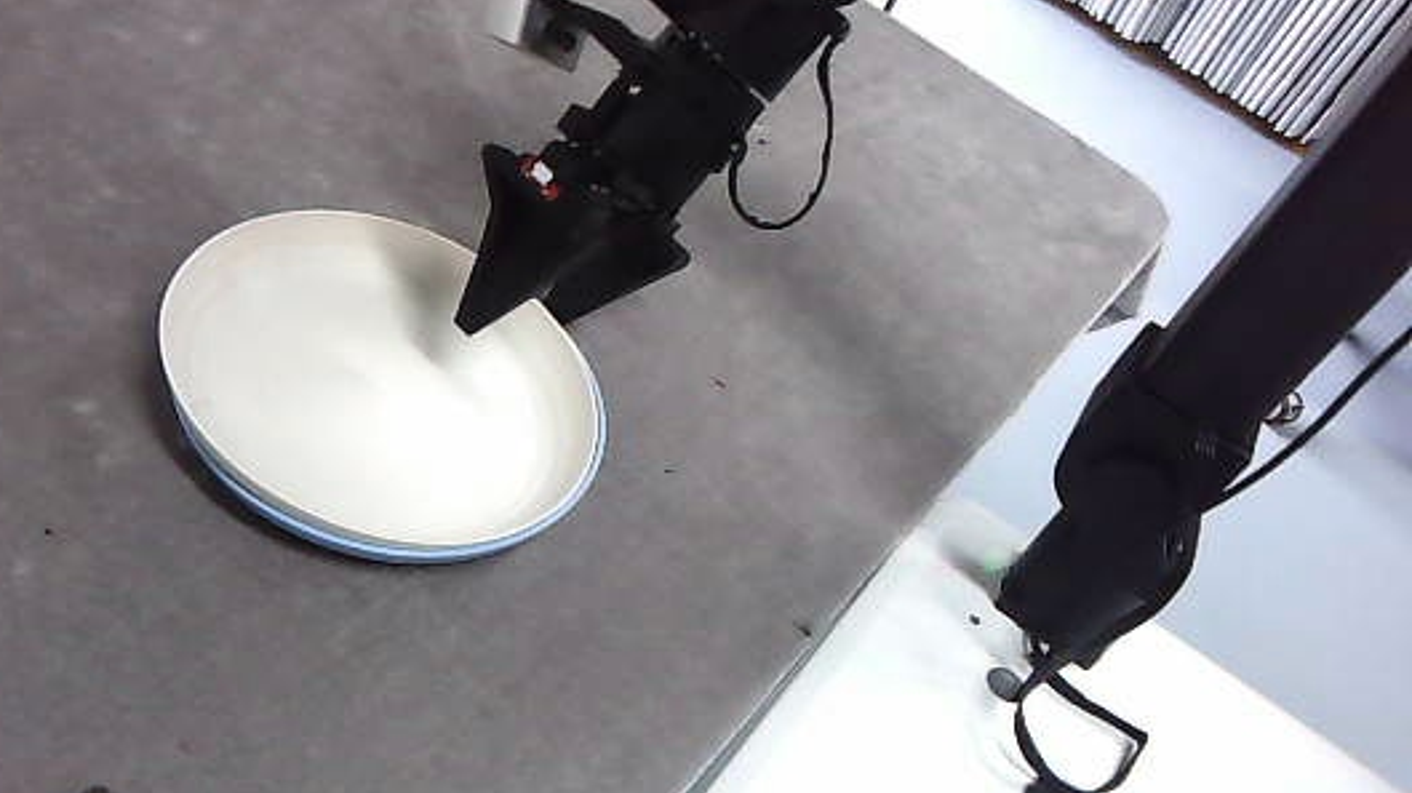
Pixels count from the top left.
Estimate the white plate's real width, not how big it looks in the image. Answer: 0.203 m
